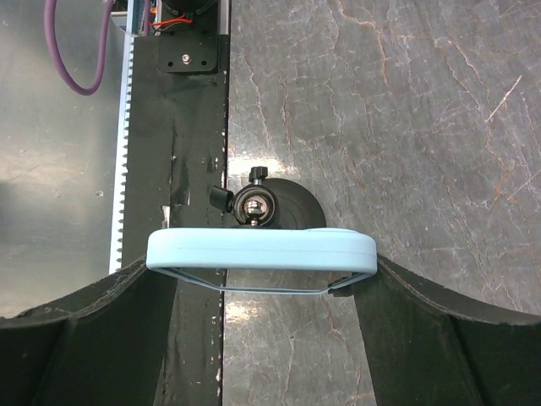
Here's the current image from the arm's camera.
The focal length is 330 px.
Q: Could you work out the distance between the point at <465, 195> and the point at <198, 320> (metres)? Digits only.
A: 0.320
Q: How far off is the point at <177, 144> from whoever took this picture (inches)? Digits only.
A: 15.0
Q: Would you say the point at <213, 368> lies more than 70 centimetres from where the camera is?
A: Nope.
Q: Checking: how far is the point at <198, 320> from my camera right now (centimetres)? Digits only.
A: 35.5
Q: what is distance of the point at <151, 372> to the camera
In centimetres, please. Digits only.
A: 11.5
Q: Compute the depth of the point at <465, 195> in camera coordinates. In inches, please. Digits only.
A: 14.0
